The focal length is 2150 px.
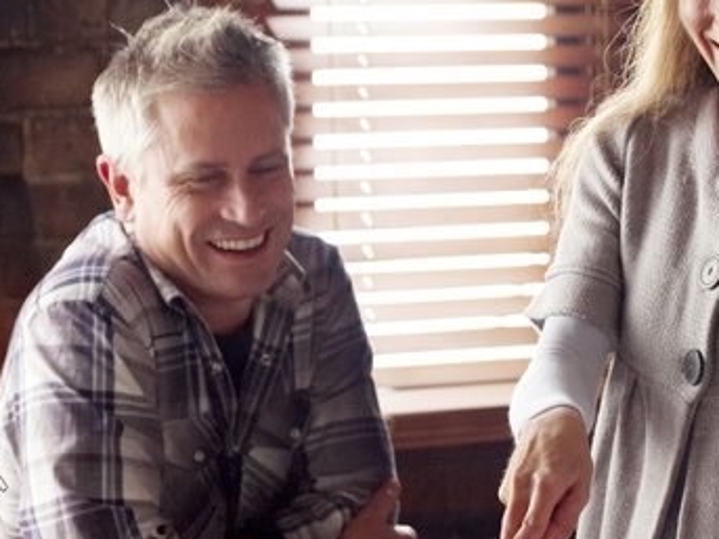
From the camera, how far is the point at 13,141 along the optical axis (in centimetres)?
335

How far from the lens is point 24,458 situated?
6.15 ft

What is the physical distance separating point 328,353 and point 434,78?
1482 millimetres

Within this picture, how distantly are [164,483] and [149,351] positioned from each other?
4.7 inches

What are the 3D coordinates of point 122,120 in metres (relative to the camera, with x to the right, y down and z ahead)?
(-0.22, -0.14, 1.99)

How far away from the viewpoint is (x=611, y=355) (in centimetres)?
204

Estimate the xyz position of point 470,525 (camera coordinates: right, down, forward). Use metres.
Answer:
(0.18, 0.42, 3.50)

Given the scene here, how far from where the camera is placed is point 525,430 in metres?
1.82

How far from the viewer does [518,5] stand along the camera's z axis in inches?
139

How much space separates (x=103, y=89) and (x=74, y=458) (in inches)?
15.1

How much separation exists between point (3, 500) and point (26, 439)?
0.30 ft

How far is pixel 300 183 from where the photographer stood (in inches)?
135

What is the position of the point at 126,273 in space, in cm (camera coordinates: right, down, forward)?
(-21, 0, 193)

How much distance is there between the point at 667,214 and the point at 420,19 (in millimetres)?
1532

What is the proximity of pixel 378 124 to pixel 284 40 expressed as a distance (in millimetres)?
204

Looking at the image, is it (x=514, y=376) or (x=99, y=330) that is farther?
(x=514, y=376)

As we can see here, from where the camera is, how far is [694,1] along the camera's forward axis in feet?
6.15

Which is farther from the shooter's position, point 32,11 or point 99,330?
point 32,11

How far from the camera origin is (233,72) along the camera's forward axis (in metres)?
1.95

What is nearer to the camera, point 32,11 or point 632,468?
point 632,468

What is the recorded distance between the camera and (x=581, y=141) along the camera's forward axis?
205cm
